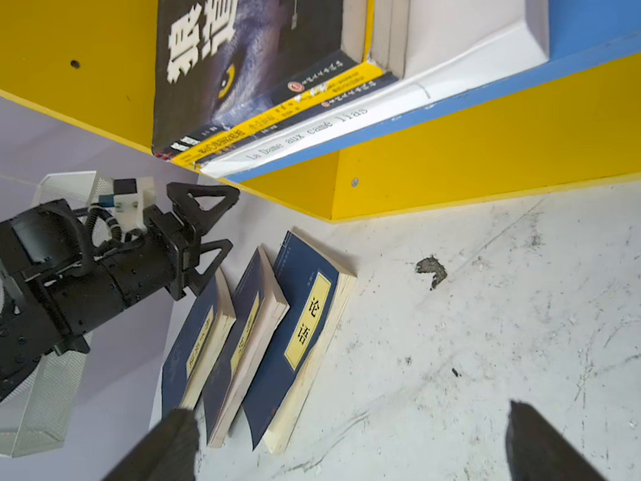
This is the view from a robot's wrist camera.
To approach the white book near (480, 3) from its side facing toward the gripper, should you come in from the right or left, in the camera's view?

Left.

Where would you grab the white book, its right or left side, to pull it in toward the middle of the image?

Left.

